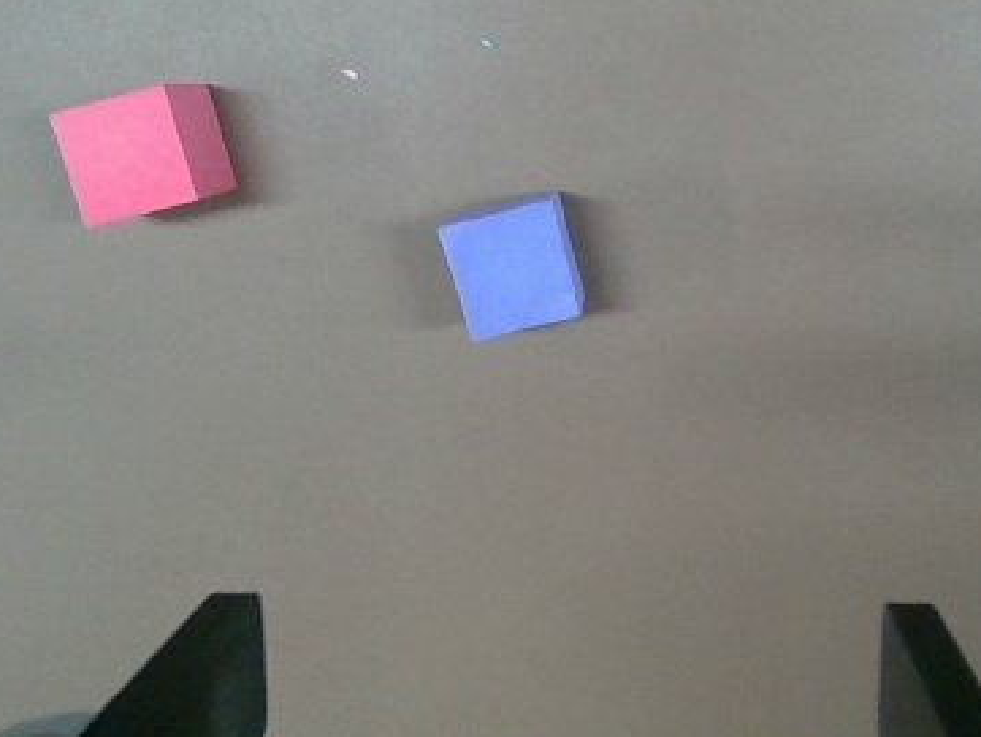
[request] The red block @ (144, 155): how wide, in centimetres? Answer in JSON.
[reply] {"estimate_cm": 7.9}
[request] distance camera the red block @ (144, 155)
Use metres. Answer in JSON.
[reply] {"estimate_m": 0.522}
